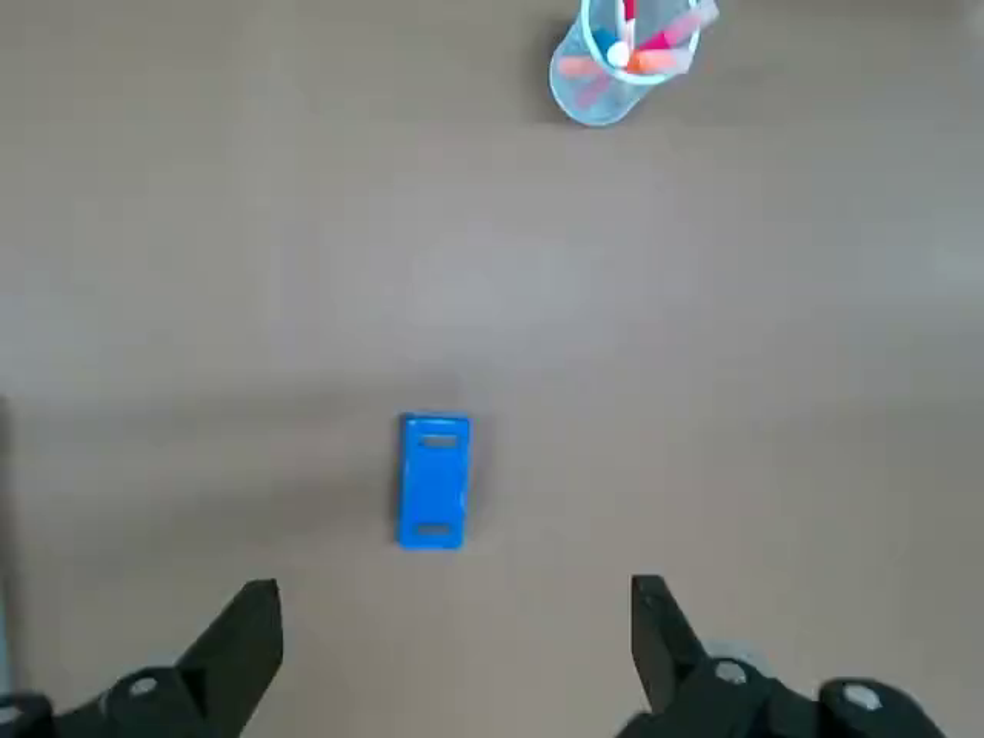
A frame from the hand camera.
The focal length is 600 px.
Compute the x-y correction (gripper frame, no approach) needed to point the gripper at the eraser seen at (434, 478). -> 4.0 cm to the left / 6.7 cm down
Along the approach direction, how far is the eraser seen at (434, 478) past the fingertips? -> 31.2 cm
